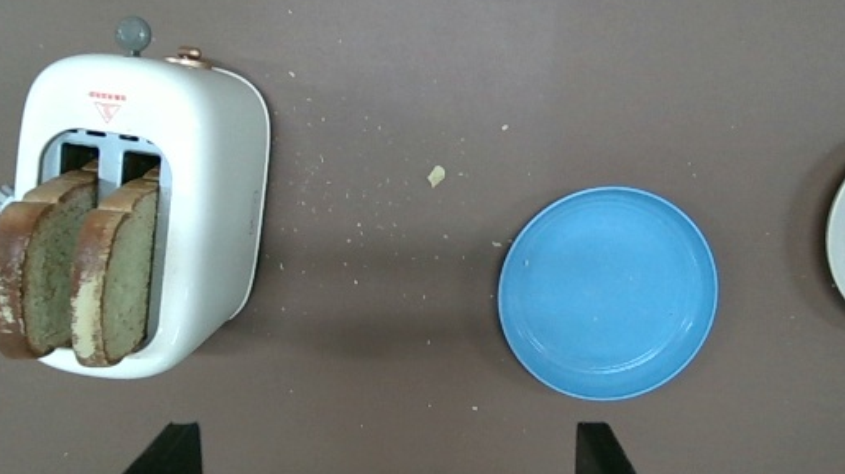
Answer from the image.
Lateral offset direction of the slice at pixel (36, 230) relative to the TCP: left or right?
left
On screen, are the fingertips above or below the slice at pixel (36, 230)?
below
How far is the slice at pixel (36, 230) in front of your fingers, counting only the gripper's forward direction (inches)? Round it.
8 in
